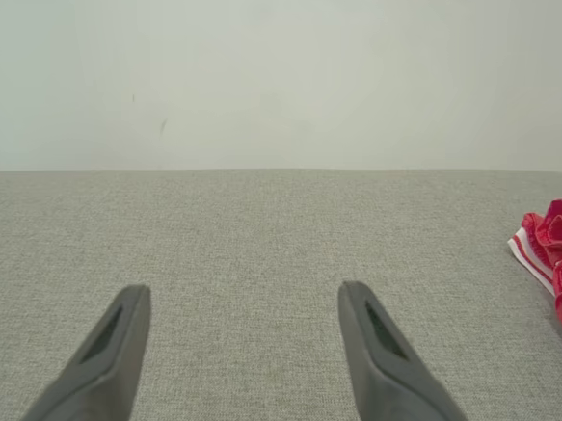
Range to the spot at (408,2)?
56.9 centimeters
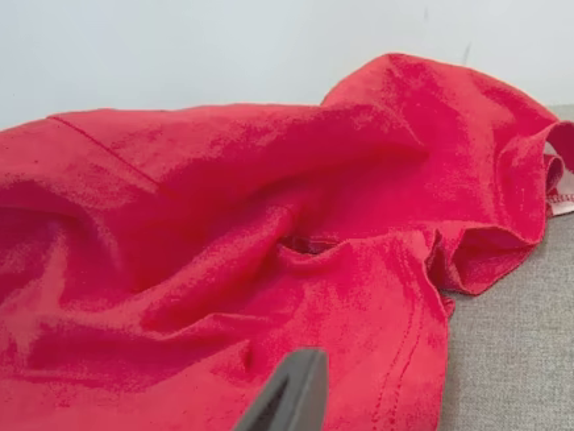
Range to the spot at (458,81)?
28.2 centimeters
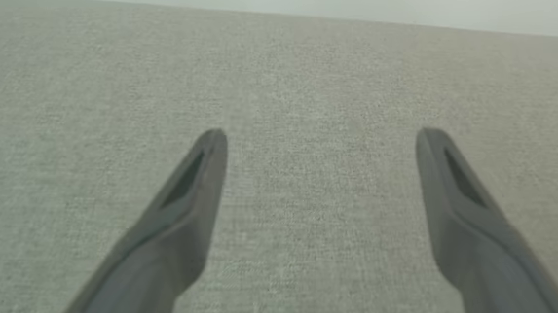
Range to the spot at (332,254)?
20.4 centimeters
